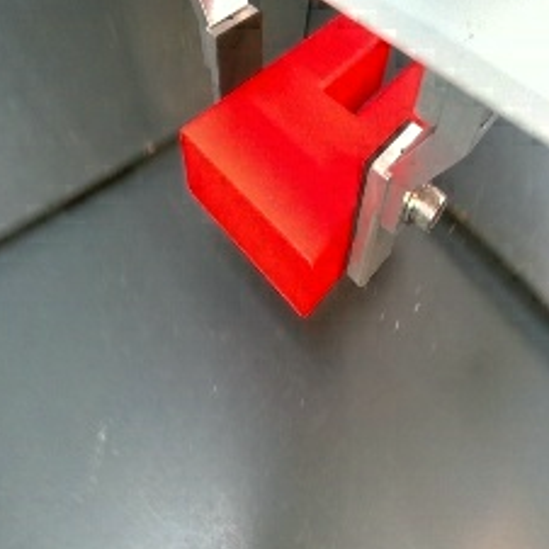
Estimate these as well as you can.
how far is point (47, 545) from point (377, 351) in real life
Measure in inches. 5.3 in.
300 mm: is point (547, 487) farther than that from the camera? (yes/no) No.
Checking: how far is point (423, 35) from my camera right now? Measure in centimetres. 6.9 cm.
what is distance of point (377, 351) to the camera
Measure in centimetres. 16.6 cm.
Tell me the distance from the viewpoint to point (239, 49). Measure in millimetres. 151 mm.
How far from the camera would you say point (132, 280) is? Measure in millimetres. 174 mm.
